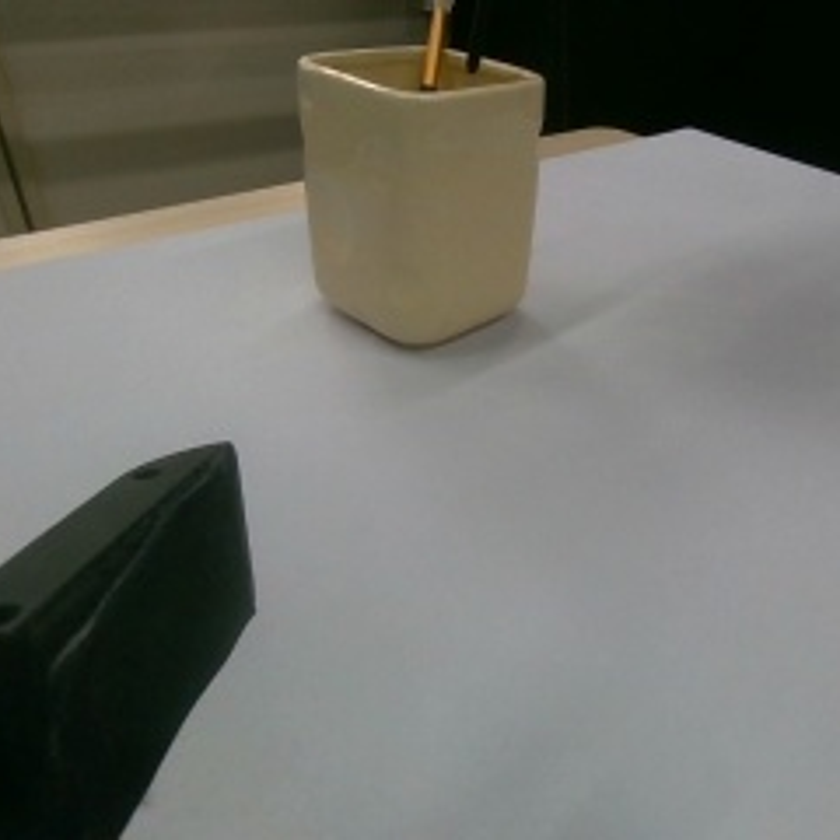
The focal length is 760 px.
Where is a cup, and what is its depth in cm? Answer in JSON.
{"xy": [418, 155], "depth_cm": 28.3}
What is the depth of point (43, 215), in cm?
133.0
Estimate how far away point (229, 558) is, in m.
0.086
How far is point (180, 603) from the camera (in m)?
0.076
